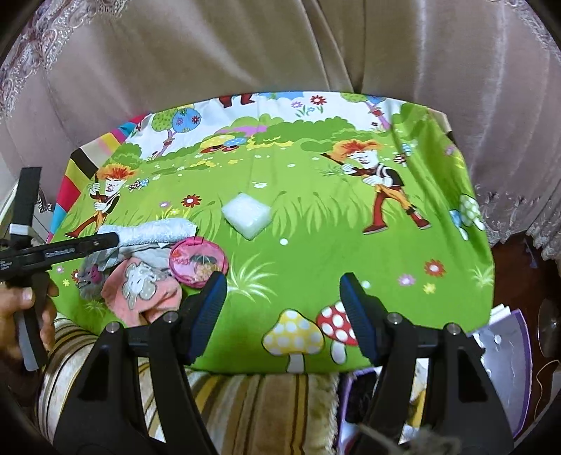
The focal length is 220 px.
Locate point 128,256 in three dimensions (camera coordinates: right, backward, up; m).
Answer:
(-0.216, -0.243, -0.054)

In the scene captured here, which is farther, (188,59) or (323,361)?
(188,59)

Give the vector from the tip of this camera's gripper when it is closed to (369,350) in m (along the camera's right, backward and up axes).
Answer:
(0.033, 0.062, -0.015)

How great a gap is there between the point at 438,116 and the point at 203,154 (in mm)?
514

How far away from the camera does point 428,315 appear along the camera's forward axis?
0.648 ft

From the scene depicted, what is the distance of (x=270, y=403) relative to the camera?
135 mm

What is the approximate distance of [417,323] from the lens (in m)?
0.194

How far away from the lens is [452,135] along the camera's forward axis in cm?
27.8

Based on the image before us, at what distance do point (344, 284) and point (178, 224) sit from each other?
0.257 meters

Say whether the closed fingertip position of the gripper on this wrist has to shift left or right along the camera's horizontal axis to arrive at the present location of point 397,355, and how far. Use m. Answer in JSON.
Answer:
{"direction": "right", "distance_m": 0.037}

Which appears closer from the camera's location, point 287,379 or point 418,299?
point 287,379

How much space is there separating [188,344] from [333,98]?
24.88 inches

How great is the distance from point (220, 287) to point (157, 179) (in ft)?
1.384

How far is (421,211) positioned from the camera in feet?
0.991

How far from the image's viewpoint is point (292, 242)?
0.287m

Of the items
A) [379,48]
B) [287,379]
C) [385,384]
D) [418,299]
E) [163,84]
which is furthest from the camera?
[163,84]

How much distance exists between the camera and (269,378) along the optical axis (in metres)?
0.171

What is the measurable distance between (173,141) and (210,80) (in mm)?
207

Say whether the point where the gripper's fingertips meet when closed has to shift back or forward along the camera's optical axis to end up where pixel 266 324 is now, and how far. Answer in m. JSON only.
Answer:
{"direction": "forward", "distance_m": 0.088}

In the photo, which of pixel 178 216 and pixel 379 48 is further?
pixel 379 48

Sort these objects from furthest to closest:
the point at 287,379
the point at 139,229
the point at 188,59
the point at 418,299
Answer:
the point at 188,59 → the point at 139,229 → the point at 418,299 → the point at 287,379

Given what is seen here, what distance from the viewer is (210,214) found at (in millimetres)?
334

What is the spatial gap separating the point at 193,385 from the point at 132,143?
66.6cm

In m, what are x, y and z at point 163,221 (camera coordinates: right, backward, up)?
(-0.179, -0.288, -0.005)

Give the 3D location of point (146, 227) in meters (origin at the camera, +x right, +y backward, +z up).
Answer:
(-0.197, -0.267, -0.014)

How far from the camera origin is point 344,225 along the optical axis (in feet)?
0.976

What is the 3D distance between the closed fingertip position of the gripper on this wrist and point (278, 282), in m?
0.129
